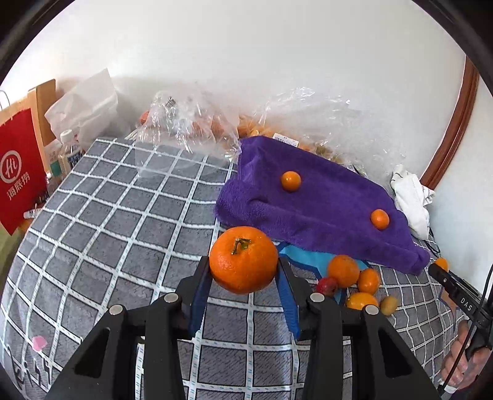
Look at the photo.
Q: By the rule that equal-sized things look smaller with distance, which of two equal-sized objects at these positions would seem largest, the red fruit at (327,286) or the small orange at (243,256)?
(A) the small orange (B) the red fruit
A: (A)
Q: With the photo rotated by one half turn, is the small orange at (243,256) to the left or right of the red fruit at (327,286)?
(A) left (B) right
A: (B)
Q: A person stands in front of the camera, facing it. Which of their hands, right or left, is farther from the grey checked cloth at (115,236)?
(A) right (B) left
A: (B)
Q: In image terms, which way, right or left, should the gripper shift to go from the small orange at (243,256) over to the red fruit at (327,286)?
(A) right (B) left
A: (A)
